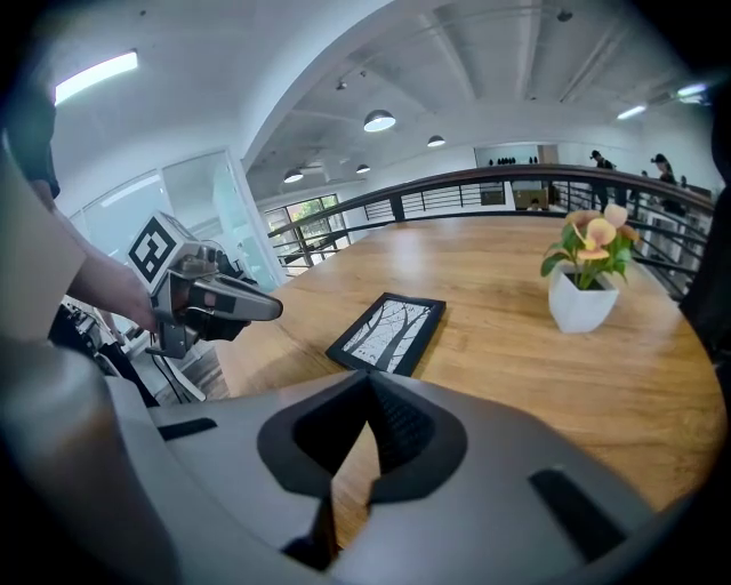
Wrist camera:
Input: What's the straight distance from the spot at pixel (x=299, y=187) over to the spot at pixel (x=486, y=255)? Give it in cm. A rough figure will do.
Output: 519 centimetres
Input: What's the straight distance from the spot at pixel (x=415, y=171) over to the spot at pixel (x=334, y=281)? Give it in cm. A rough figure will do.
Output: 598 centimetres
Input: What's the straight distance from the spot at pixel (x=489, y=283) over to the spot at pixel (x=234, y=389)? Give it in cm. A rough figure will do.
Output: 45 centimetres
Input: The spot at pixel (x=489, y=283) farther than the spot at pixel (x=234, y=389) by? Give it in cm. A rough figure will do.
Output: 6 centimetres
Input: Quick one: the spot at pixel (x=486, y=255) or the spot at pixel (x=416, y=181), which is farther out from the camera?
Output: The spot at pixel (x=416, y=181)
